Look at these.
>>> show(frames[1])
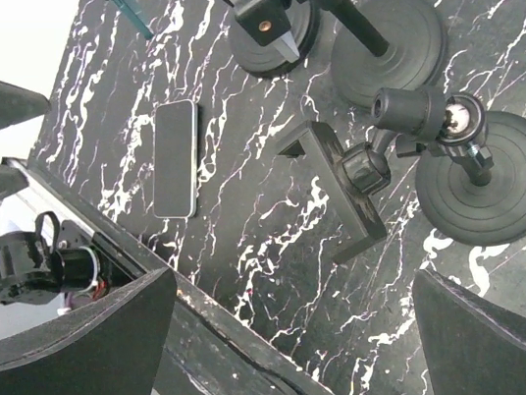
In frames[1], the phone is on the left.
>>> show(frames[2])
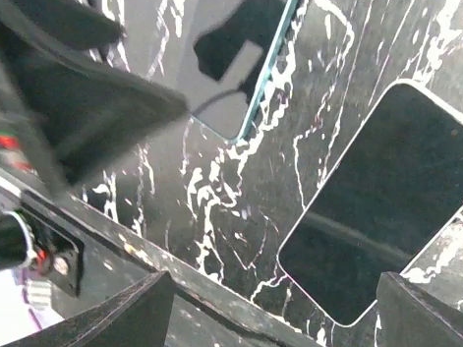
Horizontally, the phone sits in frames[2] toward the right.
